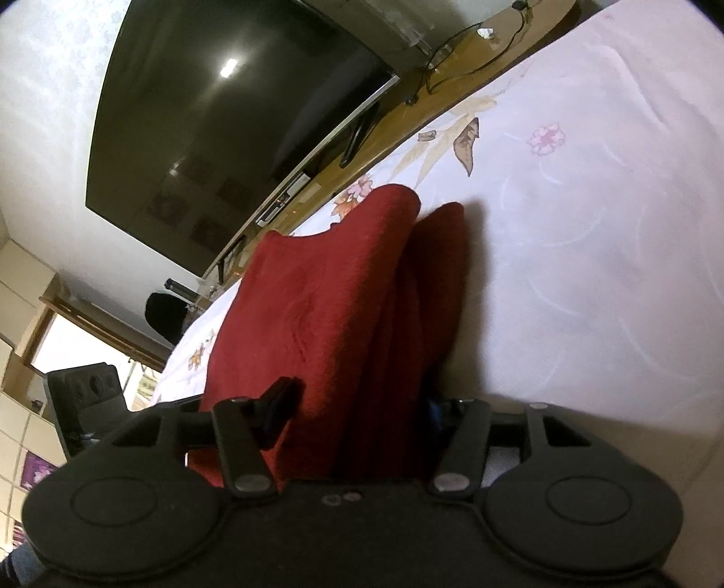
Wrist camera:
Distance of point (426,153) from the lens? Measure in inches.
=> 10 inches from the camera.
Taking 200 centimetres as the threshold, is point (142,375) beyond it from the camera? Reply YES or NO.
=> YES
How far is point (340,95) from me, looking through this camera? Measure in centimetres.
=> It's about 65 centimetres away.
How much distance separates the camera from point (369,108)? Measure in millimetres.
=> I'd estimate 709 millimetres.
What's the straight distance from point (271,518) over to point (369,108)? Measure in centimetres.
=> About 84 centimetres, straight-line.
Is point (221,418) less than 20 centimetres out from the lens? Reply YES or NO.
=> YES
